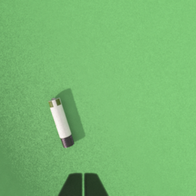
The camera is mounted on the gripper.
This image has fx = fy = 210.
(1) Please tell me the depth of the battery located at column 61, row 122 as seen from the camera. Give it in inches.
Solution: 7.2
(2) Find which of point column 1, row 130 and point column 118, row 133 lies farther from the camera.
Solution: point column 1, row 130
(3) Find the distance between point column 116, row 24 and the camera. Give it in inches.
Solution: 6.5
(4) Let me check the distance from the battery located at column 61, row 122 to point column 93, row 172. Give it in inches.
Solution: 2.2
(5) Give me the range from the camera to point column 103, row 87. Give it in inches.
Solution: 7.0
